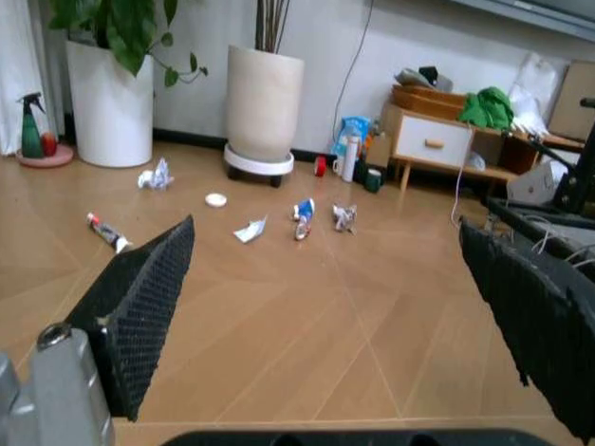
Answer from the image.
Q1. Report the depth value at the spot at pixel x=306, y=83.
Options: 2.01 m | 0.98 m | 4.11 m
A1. 2.01 m

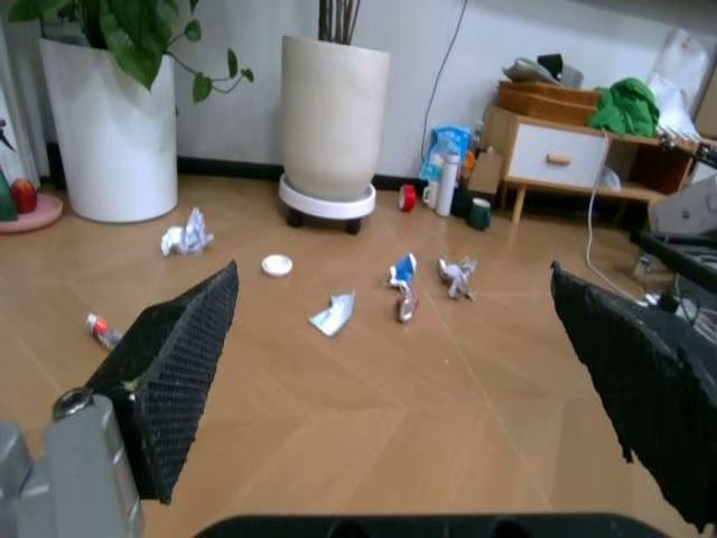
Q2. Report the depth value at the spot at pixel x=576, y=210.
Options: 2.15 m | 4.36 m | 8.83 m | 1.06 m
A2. 2.15 m

